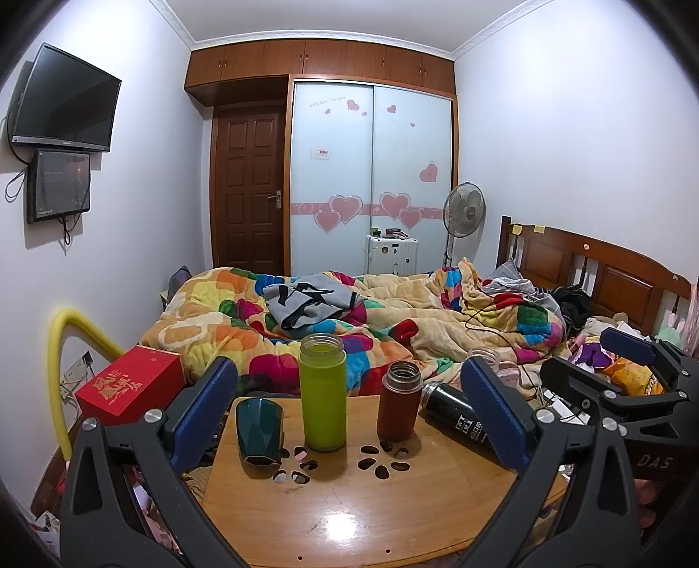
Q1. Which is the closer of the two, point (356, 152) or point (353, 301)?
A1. Point (353, 301).

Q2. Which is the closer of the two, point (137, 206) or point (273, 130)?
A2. Point (137, 206).

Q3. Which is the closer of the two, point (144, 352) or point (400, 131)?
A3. Point (144, 352).

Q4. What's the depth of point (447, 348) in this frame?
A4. 0.77 metres.

